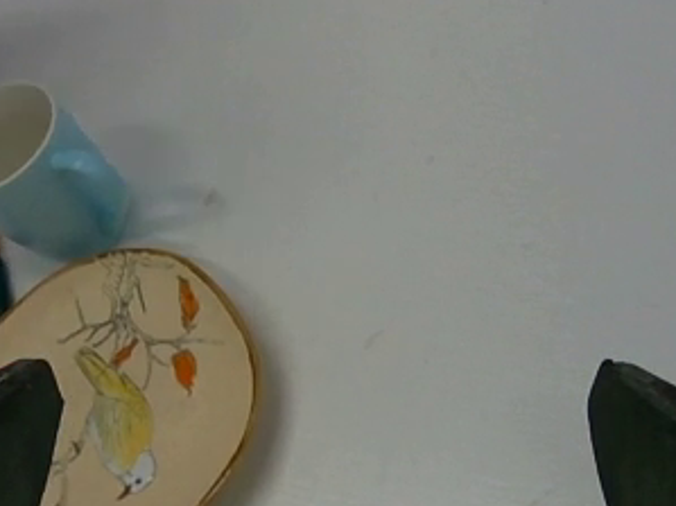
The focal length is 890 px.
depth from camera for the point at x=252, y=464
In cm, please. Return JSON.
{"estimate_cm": 46.2}
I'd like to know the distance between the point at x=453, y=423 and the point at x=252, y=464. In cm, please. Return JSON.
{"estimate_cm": 10.8}
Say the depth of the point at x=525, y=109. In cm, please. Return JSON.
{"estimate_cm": 51.6}
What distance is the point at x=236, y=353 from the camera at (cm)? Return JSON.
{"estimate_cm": 47.8}
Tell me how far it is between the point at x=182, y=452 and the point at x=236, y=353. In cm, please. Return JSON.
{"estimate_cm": 5.9}
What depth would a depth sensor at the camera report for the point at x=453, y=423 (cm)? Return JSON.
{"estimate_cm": 43.5}
